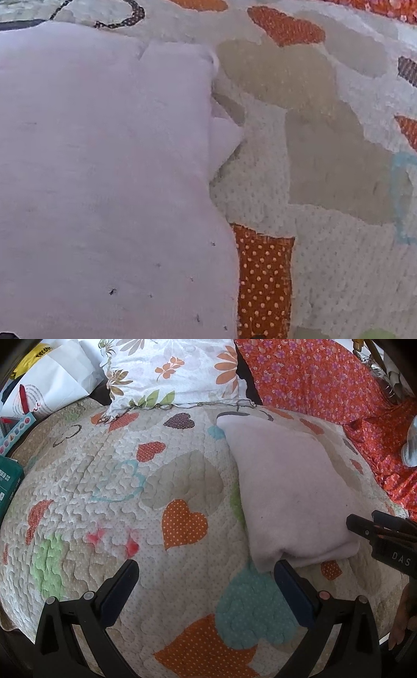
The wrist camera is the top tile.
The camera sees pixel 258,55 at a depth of 34 cm.
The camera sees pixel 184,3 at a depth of 40 cm.
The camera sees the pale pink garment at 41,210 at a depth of 15 cm.
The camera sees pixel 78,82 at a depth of 21 cm.
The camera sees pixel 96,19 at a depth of 35 cm.
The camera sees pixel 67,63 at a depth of 23 cm.
